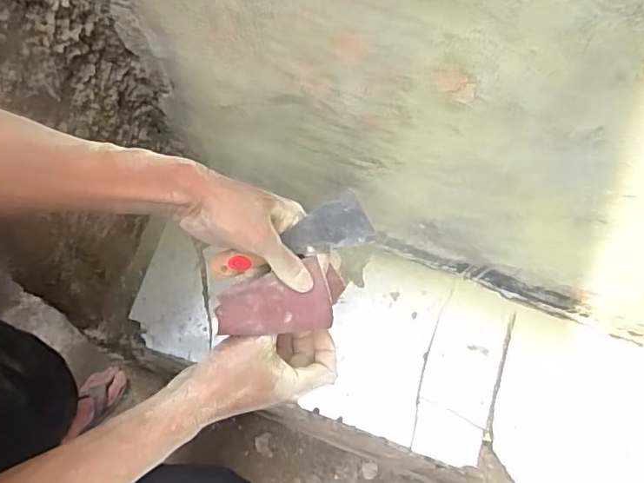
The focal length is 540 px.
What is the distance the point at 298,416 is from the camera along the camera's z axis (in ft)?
2.893

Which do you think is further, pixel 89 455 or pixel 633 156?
pixel 633 156

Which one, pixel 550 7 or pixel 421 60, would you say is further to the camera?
pixel 421 60

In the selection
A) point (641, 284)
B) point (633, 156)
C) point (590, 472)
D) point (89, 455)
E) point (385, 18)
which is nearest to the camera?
point (89, 455)

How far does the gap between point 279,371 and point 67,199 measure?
0.210 metres

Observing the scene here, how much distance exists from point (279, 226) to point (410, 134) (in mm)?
249

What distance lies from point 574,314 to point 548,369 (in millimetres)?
104

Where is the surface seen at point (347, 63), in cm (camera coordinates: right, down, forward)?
(2.5, -18.1, 55.3)

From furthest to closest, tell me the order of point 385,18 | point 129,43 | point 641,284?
point 641,284 → point 129,43 → point 385,18

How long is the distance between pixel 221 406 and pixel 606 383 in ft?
2.590

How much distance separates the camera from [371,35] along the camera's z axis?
503 mm

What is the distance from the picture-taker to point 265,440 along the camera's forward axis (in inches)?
45.30

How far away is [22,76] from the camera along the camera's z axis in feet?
1.645

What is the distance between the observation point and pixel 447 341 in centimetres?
93.5

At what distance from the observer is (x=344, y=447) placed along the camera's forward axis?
117.2cm

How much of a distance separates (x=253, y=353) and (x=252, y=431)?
2.641ft

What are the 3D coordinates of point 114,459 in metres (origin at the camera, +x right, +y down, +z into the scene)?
(-0.147, 0.155, 0.376)

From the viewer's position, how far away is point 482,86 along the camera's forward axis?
513 mm

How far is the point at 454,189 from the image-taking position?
0.699 m

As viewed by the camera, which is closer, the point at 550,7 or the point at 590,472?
the point at 550,7

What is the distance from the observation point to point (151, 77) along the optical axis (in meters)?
0.702

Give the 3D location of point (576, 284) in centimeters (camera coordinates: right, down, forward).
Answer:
(38.5, 6.5, 83.8)

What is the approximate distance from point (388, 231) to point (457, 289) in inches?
7.08
